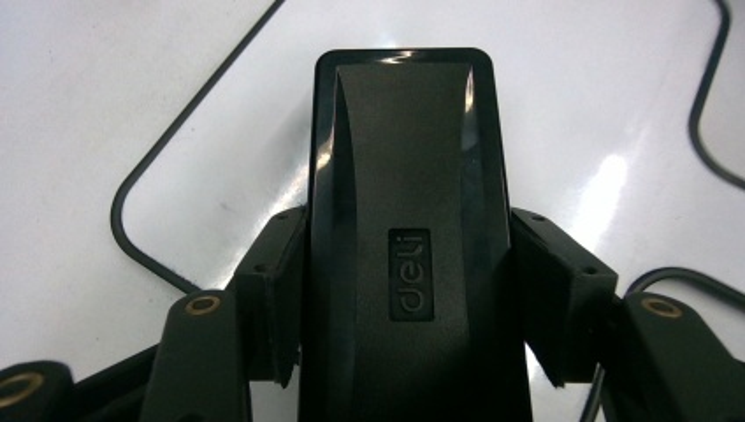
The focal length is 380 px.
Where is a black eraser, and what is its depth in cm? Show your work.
Location: (408, 218)
Endpoints: (310, 235), (508, 235)
Size in pixels = 508 - 310 = 198 px
Actual size ≈ 4.2 cm
Distance from the camera = focal length × actual size / size in pixels = 380 × 4.2 / 198 = 8.1 cm
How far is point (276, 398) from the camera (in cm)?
10.5
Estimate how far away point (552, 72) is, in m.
0.14
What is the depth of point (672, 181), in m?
0.13
